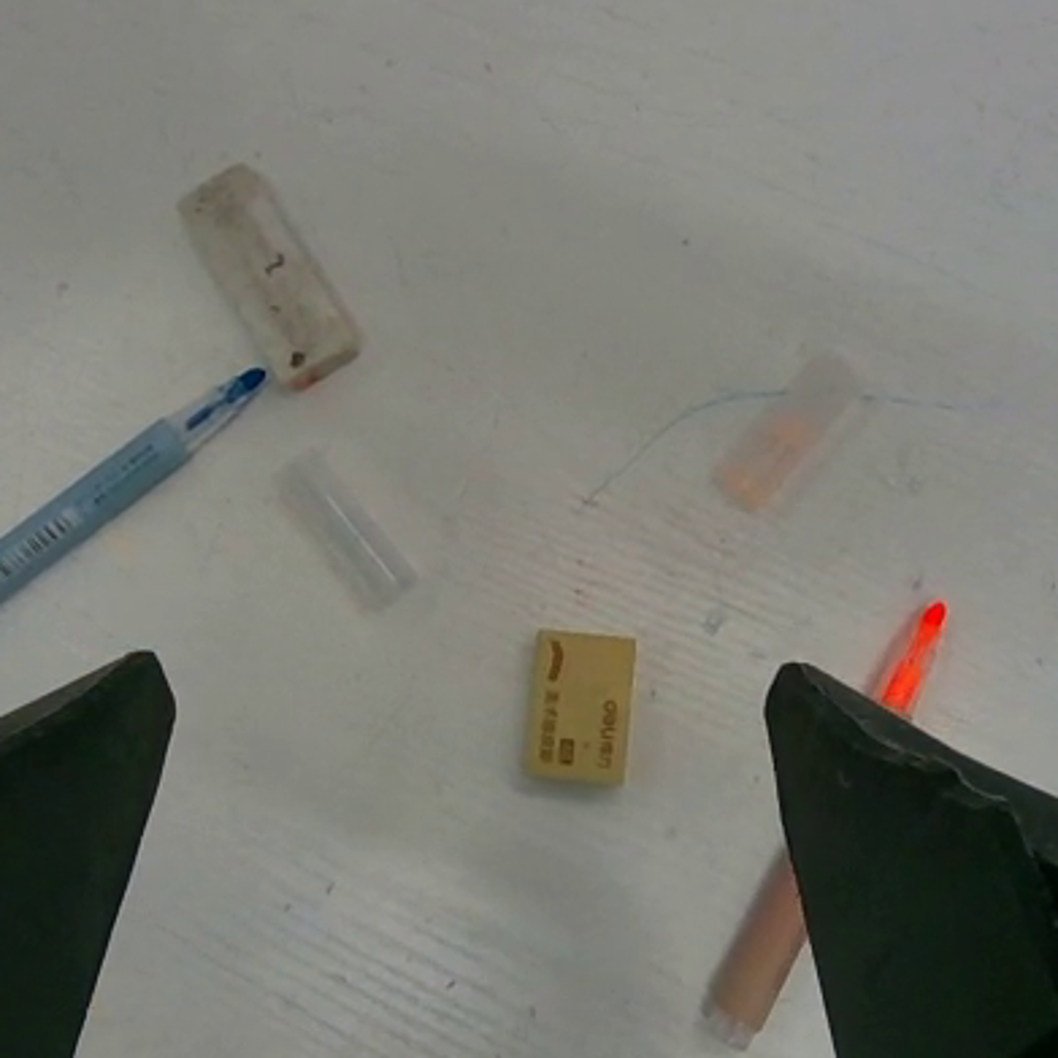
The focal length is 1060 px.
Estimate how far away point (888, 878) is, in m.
0.106
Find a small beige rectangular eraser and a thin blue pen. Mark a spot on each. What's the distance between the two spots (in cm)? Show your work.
Small beige rectangular eraser: at (583, 675), depth ≈ 23.1 cm
Thin blue pen: at (163, 447), depth ≈ 24.8 cm
Gap across the image ≈ 11.0 cm
Depth gap = 24.8 - 23.1 = 1.7 cm
Straight-line distance = √(gap across the image² + depth gap²) = √(11.0² + 1.7²) = 11.1 cm
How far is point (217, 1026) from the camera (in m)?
0.238
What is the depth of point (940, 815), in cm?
9.3
